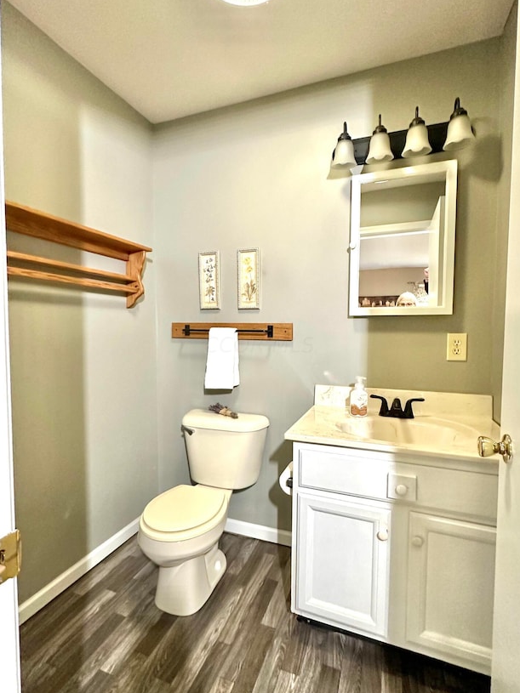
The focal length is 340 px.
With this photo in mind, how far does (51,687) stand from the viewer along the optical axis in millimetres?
1169

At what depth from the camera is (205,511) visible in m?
1.53

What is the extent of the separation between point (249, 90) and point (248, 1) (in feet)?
1.99

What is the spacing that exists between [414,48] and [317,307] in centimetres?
122

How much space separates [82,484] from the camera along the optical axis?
1.68 m

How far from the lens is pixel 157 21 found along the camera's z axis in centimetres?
138

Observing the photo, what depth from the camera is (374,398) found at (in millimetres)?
1666

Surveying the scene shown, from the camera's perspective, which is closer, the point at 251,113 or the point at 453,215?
the point at 453,215

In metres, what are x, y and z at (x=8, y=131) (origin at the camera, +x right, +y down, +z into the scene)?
(-0.98, -0.84, 1.31)

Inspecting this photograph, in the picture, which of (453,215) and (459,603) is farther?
(453,215)

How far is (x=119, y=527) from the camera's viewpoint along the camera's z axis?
75.7 inches

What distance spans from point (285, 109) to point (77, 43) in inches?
39.1

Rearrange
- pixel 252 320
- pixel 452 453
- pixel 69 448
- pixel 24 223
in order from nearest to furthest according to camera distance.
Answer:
pixel 452 453, pixel 24 223, pixel 69 448, pixel 252 320

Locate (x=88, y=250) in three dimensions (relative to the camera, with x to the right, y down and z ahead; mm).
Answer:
(-846, -476, 1672)

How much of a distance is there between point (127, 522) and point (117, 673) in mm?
811

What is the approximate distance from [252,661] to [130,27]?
8.42ft

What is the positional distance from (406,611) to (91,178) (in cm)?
231

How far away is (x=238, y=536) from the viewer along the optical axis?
2.02m

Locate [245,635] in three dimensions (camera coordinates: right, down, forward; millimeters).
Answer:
(-58, 1162, 1372)

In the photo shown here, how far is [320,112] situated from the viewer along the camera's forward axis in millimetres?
1729

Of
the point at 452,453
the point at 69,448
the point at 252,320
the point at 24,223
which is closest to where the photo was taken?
the point at 452,453

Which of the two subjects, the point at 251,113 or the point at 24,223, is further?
the point at 251,113

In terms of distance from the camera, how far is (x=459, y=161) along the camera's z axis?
1.52 metres
